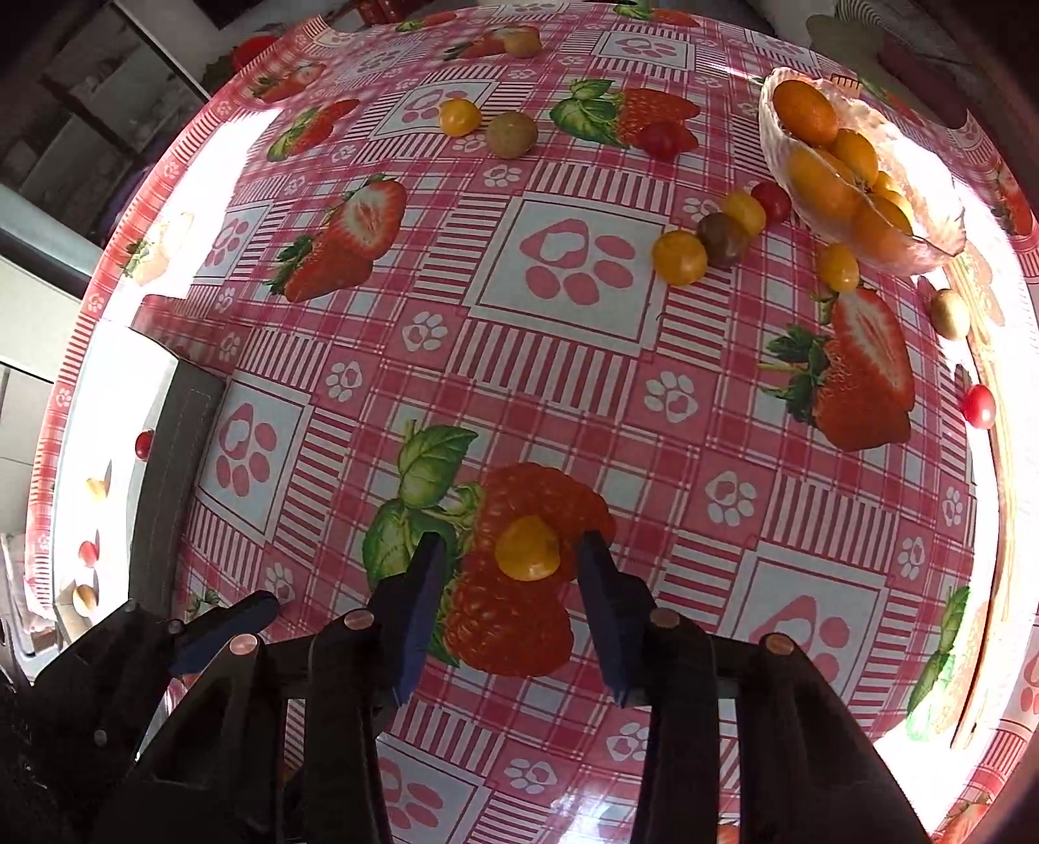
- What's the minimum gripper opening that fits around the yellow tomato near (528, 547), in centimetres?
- Around 2.0 cm, I'd say.
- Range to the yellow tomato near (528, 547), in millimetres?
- The yellow tomato near (528, 547) sits about 114 mm away.
